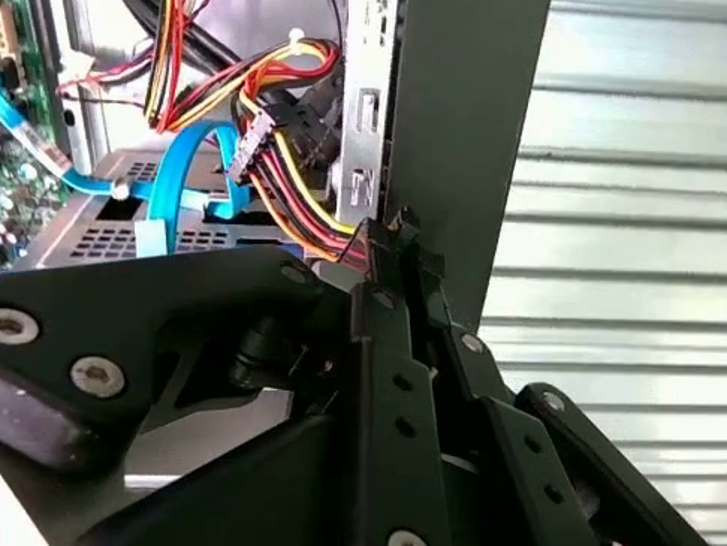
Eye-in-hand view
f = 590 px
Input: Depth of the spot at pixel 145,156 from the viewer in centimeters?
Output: 31.8
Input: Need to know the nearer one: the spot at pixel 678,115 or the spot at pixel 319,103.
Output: spot at pixel 319,103
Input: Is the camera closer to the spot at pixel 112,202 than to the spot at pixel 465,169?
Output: no
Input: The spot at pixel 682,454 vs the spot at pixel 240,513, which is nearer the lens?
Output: spot at pixel 240,513
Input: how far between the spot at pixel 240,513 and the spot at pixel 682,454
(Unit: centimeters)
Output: 53.8
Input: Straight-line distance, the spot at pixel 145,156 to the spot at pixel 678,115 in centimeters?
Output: 30.5
